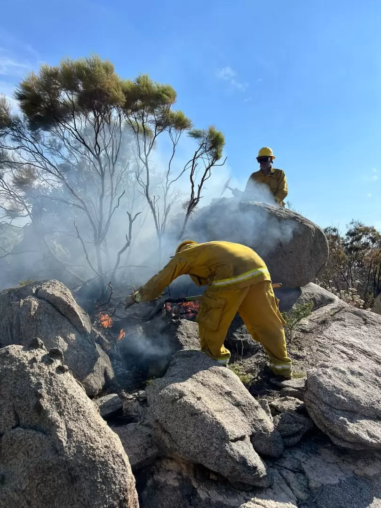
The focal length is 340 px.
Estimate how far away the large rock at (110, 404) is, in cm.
279.3
